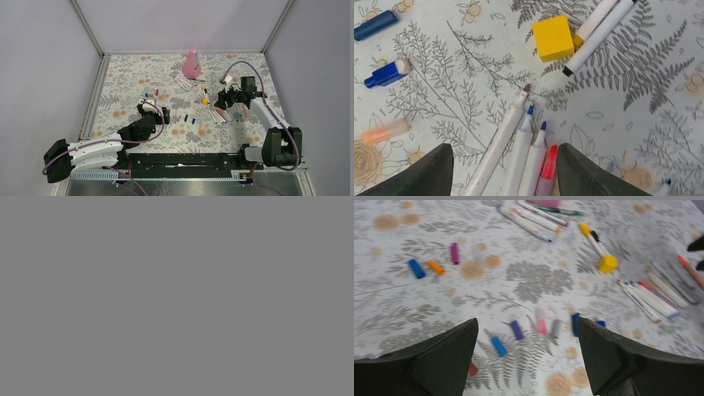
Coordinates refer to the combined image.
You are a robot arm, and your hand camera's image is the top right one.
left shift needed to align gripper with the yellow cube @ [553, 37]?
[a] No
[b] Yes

[a]

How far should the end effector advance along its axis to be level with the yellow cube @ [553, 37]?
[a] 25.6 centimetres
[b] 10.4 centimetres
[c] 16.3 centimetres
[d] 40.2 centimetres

[b]

